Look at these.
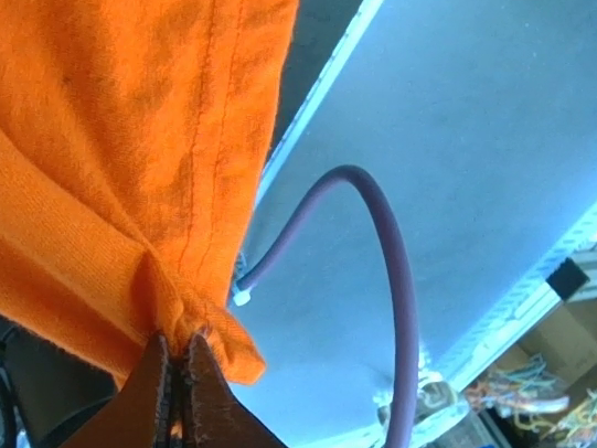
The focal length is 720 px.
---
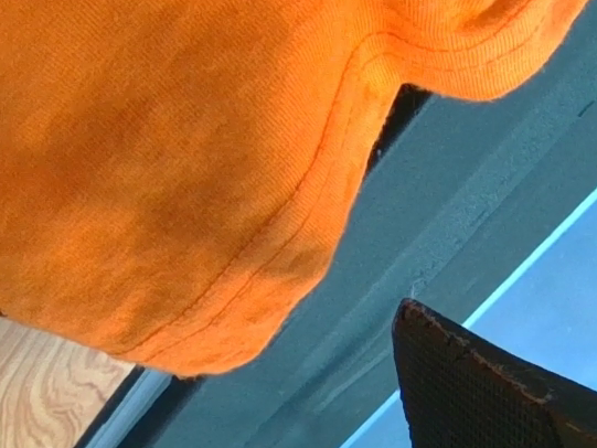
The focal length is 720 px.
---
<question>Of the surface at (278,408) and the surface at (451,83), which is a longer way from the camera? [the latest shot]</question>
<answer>the surface at (278,408)</answer>
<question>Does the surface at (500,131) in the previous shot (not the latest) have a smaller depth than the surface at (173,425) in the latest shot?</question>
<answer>nope</answer>
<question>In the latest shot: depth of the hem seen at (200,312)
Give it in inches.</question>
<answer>5.5 in</answer>
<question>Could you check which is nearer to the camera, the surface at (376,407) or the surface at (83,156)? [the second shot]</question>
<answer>the surface at (83,156)</answer>
